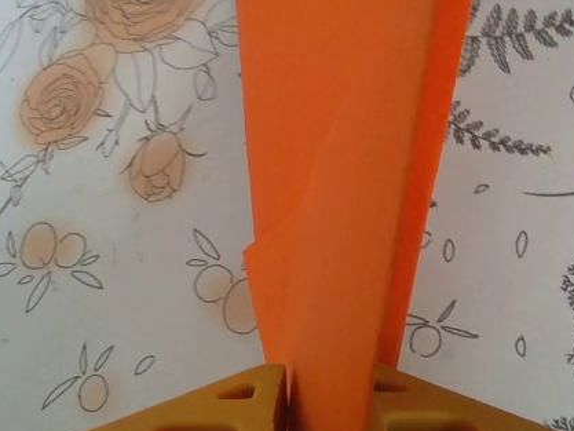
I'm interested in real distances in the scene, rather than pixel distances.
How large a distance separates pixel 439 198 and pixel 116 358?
0.086 meters

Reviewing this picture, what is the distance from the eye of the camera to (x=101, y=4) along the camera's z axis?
0.530 feet

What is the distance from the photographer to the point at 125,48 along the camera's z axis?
0.510 ft

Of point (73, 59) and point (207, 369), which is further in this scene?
point (73, 59)

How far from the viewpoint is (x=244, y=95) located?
0.455ft

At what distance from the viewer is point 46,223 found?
0.487 ft

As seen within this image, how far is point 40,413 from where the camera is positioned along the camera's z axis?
0.136 meters

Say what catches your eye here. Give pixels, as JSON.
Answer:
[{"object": "folded orange paper", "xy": [348, 103]}]

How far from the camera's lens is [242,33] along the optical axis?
0.138m

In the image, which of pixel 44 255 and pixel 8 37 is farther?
pixel 8 37

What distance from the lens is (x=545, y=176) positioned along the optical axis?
11.9cm

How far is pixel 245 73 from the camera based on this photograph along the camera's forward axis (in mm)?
136

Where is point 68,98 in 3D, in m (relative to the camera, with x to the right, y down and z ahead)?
(-0.063, -0.034, 0.156)

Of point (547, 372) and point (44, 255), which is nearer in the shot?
point (547, 372)

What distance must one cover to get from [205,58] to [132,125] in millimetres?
27

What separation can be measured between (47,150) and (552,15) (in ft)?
0.454

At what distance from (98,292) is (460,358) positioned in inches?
3.49

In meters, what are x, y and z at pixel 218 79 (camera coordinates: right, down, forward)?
(-0.019, -0.037, 0.145)
